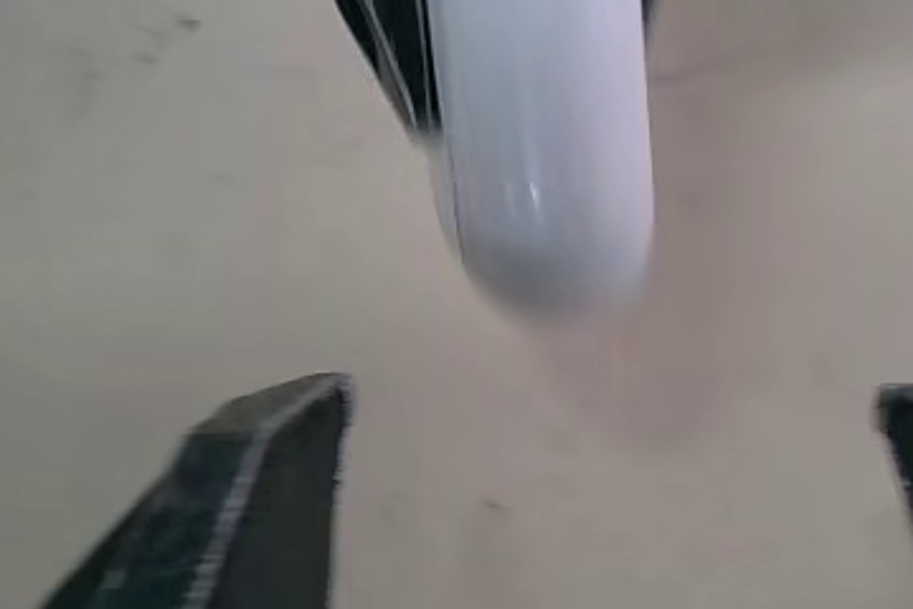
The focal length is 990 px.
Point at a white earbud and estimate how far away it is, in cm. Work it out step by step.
Pixel: (541, 153)
Endpoints: (437, 76), (642, 64)
Apparent size = √((642 - 437)² + (76 - 64)²) = 205 px
True size ≈ 2.1 cm
Depth = focal length · true size / apparent size = 990 · 2.1 / 205 = 10.1 cm
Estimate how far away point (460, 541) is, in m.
0.14
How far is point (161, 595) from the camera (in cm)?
6.3
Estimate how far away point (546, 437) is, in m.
0.14
